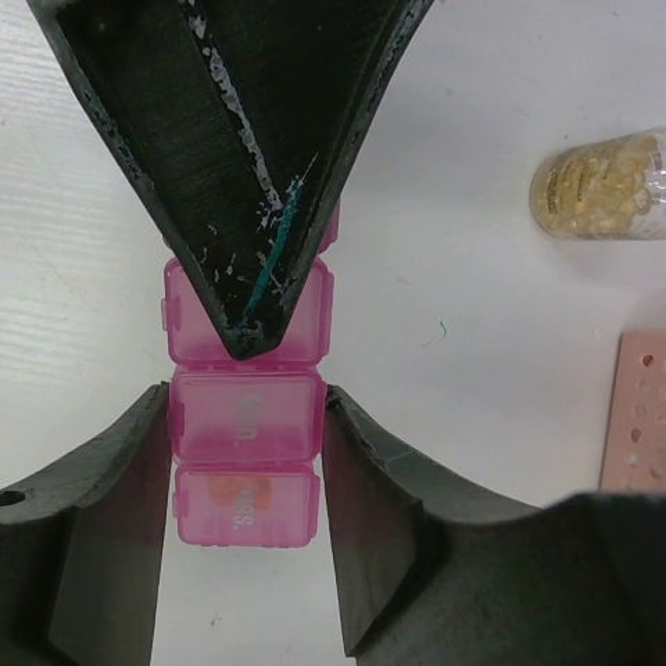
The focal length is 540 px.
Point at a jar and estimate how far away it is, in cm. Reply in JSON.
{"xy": [630, 188], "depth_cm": 23.6}
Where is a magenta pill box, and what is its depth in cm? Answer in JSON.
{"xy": [222, 505], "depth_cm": 14.5}
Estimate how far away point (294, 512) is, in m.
0.147
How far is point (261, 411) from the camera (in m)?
0.137
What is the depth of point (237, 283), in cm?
11.8
